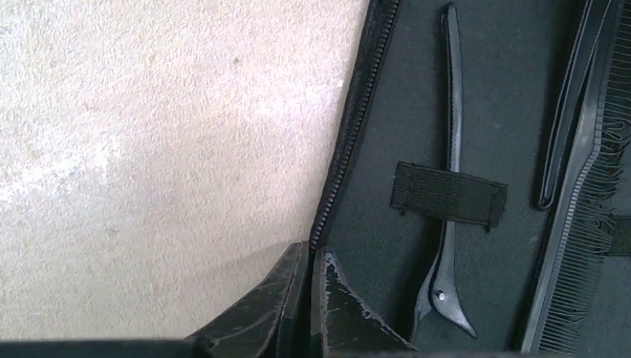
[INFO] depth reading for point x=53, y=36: 137 mm
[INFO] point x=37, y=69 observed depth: 137 mm
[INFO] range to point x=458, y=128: 158 mm
